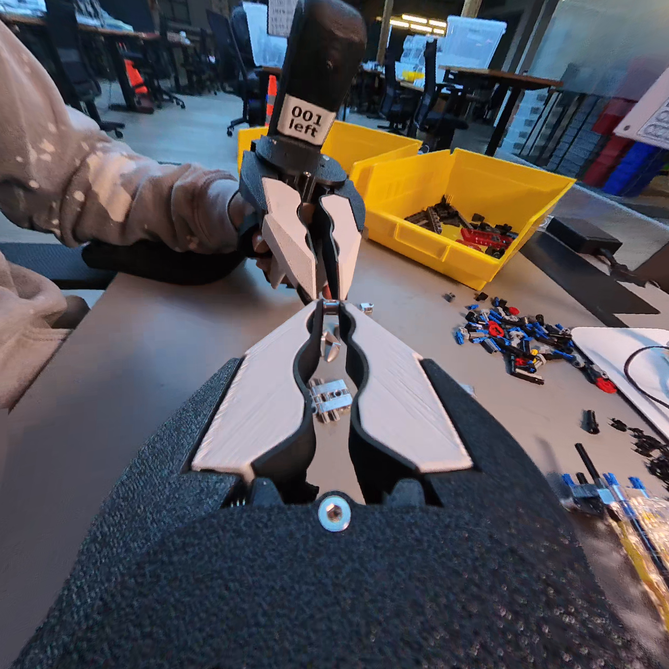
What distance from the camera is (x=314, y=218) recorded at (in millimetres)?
208

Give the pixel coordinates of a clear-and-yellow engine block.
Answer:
(615, 496)

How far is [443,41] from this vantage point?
290.5 centimetres

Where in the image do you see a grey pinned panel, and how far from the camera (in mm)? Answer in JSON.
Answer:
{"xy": [330, 400], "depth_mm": 222}

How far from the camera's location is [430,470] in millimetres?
63

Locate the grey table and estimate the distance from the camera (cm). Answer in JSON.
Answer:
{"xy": [163, 362], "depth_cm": 23.6}

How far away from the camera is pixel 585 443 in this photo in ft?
0.740

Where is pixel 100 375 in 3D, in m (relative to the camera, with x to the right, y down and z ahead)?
(-0.185, 0.032, 0.221)

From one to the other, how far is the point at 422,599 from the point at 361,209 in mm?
220

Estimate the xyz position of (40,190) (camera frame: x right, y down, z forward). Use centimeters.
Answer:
(-28.7, -14.0, 27.3)

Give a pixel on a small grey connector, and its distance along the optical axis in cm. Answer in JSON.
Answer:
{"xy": [330, 306], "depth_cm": 14.2}

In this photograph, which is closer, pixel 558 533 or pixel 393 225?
pixel 558 533

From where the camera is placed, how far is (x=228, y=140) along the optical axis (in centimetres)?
346.6

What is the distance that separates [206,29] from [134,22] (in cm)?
142.5

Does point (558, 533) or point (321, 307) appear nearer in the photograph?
point (558, 533)

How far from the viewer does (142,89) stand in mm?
4089

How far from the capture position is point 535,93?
4.489 meters

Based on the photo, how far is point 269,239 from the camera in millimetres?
175

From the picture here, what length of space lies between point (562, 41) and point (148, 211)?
6.399 metres

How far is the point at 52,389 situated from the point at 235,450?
0.233m

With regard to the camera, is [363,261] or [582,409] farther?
[363,261]

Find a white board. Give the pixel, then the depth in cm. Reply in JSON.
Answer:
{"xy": [622, 347], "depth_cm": 31.4}
